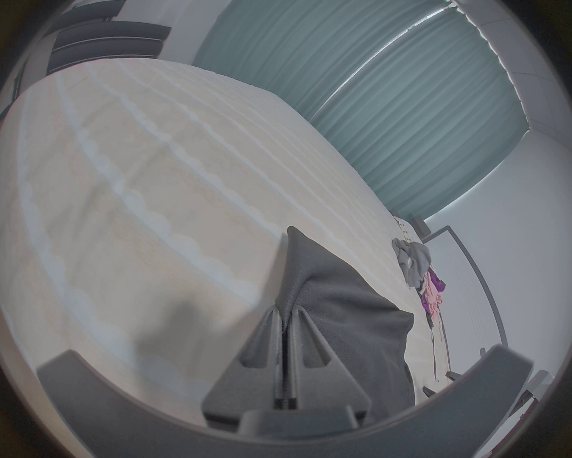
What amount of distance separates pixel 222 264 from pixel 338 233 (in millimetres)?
214

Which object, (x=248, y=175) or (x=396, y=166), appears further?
(x=396, y=166)

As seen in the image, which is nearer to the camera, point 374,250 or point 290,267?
point 290,267

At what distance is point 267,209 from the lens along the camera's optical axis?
0.597 ft

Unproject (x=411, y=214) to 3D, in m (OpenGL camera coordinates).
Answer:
(1.532, 0.179, -1.545)

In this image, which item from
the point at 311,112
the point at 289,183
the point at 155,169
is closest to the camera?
the point at 155,169

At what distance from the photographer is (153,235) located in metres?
0.089

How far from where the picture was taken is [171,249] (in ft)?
0.307

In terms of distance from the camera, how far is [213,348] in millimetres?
78

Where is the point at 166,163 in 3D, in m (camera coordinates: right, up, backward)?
(-0.116, 0.063, -0.120)

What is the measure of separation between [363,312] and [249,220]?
17.4cm

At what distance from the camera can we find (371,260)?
316 mm

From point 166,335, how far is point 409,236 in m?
1.482

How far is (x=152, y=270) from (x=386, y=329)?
0.913ft

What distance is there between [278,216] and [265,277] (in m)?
0.081

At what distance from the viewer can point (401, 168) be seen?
50.35 inches

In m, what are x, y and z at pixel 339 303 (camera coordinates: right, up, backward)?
(0.056, -0.077, -0.145)

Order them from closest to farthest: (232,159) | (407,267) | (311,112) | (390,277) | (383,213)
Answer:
1. (232,159)
2. (390,277)
3. (407,267)
4. (383,213)
5. (311,112)

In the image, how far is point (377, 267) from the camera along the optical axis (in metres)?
0.319

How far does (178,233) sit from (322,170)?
411 millimetres

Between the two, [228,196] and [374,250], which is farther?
[374,250]

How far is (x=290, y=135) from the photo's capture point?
1.398ft

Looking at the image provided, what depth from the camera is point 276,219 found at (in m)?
0.183
